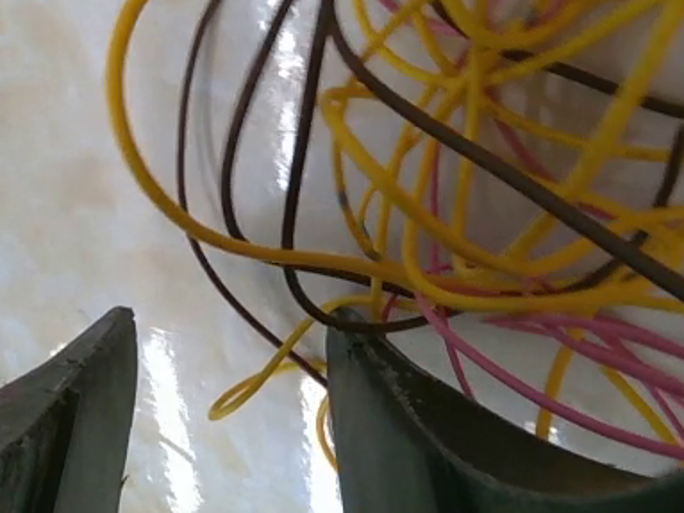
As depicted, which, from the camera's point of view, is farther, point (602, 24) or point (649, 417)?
point (649, 417)

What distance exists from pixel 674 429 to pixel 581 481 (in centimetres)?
7.3

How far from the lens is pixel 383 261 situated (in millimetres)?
136

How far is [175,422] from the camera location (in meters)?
0.197

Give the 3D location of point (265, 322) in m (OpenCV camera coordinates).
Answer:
(-0.018, 0.016, 0.165)

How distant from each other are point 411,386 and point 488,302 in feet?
0.071

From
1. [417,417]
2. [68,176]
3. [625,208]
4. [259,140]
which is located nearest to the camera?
[417,417]

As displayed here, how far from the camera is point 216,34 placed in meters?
0.138

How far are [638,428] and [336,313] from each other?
2.26 inches

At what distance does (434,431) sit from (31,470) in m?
0.046

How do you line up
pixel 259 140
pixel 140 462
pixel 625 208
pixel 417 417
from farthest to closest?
pixel 140 462 > pixel 259 140 > pixel 625 208 > pixel 417 417

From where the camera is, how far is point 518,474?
70 mm

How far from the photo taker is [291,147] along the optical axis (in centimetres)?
14.2

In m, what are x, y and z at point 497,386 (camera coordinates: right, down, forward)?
(0.030, 0.025, 0.143)

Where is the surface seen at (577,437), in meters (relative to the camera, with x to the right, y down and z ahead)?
(0.044, 0.034, 0.140)

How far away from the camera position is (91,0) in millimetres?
148

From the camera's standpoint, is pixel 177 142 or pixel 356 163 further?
pixel 177 142

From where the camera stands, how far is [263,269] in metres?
0.159

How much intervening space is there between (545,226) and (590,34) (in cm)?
3.0

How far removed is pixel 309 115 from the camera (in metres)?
0.137

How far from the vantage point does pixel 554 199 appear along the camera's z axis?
0.101m
